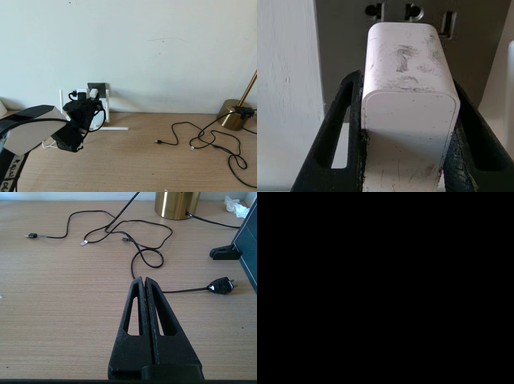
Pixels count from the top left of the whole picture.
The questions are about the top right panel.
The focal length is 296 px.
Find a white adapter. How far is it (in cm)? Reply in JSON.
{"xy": [407, 108], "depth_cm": 9.5}
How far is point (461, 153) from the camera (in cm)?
8.8
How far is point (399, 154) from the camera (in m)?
0.107
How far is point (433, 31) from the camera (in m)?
0.128
